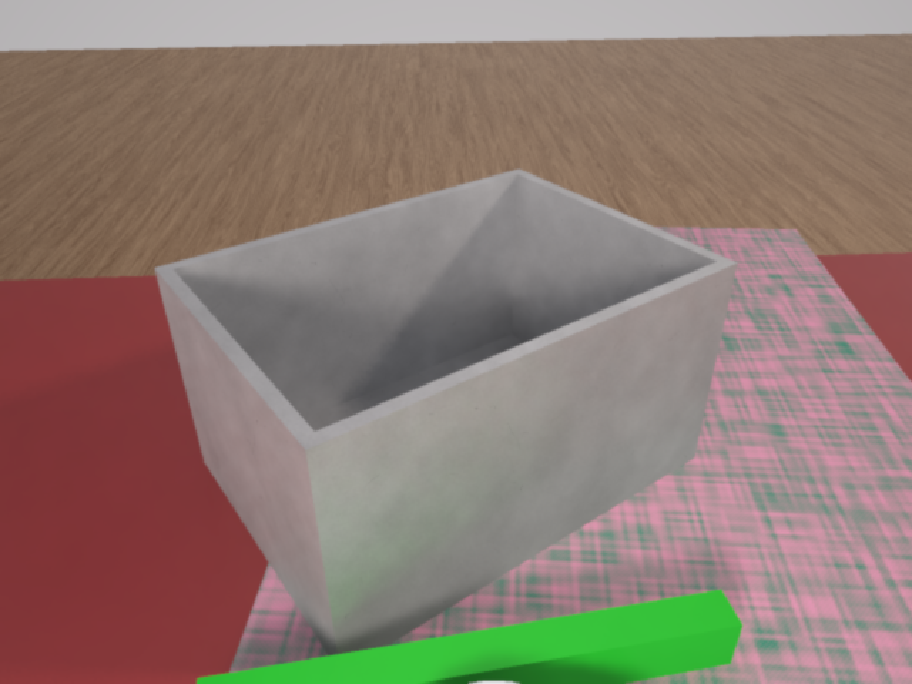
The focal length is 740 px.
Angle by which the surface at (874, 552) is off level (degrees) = 0
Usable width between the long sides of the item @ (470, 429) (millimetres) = 130
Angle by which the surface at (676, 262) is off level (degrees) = 90
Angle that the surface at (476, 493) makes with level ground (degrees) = 90
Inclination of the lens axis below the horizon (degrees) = 33
